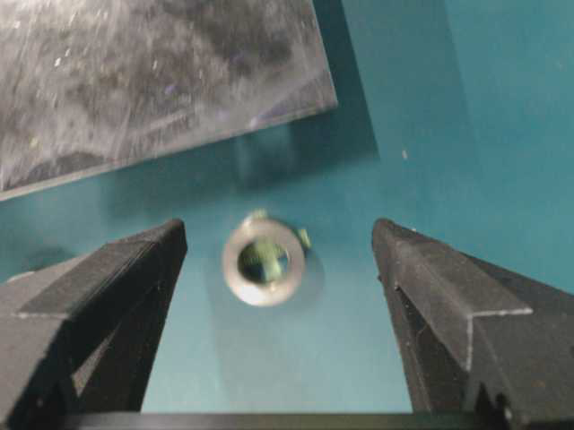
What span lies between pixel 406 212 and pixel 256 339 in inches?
2.39

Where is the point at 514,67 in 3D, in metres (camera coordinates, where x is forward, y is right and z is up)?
(0.168, 0.067, 0.045)

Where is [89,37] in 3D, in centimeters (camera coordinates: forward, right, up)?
(14.6, -4.9, 4.7)

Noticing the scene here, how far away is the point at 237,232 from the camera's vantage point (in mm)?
175

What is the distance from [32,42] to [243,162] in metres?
0.064

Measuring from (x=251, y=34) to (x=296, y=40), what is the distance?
0.037ft

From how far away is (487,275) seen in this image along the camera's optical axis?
108 millimetres

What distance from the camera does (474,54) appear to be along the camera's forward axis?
16.8cm

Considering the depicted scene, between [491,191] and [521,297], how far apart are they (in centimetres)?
8.3

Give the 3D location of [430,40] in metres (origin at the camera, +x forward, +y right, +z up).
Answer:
(0.168, 0.042, 0.053)

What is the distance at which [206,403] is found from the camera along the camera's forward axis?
0.610 feet

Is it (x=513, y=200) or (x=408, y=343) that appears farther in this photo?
(x=513, y=200)

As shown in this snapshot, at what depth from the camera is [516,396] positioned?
3.06 inches

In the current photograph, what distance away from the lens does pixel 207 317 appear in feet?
0.595

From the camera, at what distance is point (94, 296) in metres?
0.100

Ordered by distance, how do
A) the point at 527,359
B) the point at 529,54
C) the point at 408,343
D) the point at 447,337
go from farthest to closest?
1. the point at 529,54
2. the point at 408,343
3. the point at 447,337
4. the point at 527,359

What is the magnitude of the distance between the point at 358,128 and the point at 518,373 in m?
0.106

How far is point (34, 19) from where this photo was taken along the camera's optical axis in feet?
0.480

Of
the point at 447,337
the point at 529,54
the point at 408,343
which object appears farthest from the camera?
the point at 529,54

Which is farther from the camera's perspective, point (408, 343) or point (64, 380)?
point (408, 343)

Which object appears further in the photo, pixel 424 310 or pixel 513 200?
pixel 513 200

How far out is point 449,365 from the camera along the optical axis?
0.121 metres
